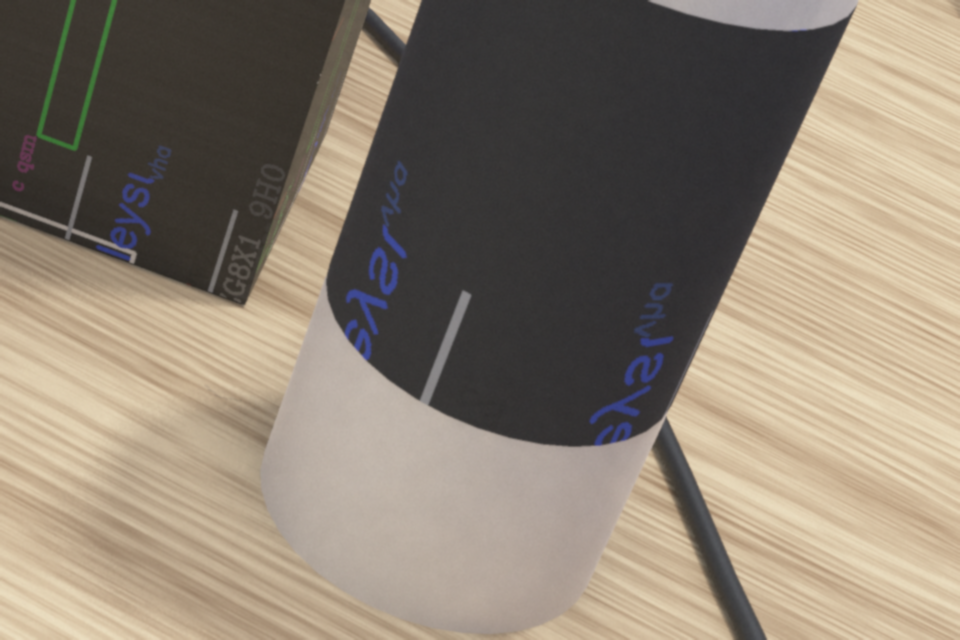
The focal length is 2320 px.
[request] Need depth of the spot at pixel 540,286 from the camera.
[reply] Approx. 33.8 centimetres.
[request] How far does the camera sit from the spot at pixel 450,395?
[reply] Approx. 35.0 centimetres.
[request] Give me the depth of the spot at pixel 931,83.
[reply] Approx. 62.0 centimetres.
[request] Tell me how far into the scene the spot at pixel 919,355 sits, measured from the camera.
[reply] Approx. 49.8 centimetres.
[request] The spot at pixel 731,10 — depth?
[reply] Approx. 31.4 centimetres.
